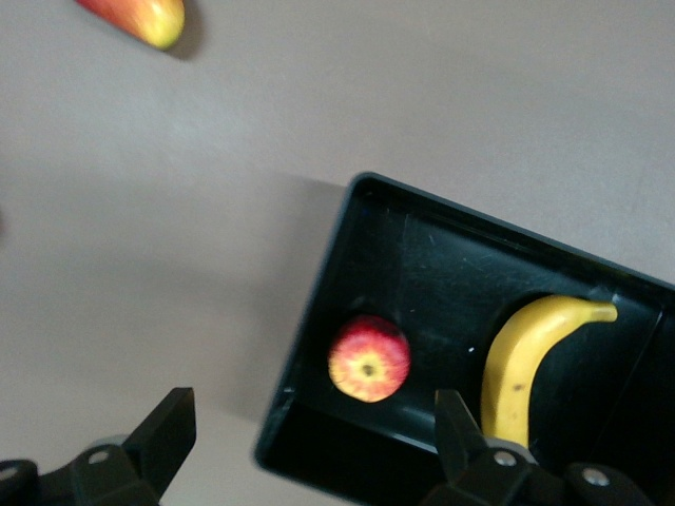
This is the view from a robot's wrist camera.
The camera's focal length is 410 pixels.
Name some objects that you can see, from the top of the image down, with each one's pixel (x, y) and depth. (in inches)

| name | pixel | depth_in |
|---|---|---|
| black plastic tray | [450, 274] | 15.3 |
| yellow banana | [516, 353] | 14.1 |
| red apple | [369, 356] | 13.1 |

